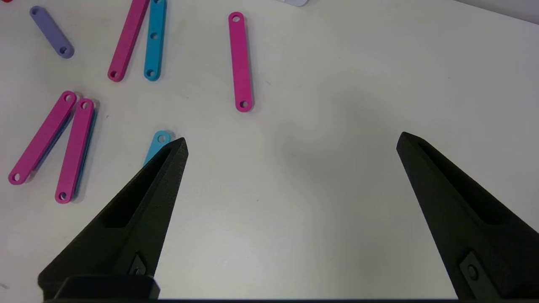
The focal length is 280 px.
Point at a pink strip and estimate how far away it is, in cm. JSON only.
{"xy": [53, 123], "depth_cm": 33.6}
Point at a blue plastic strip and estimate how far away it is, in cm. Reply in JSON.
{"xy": [150, 67], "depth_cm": 34.4}
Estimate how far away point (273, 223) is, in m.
0.32
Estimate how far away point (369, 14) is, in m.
0.35
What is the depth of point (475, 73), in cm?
33.7
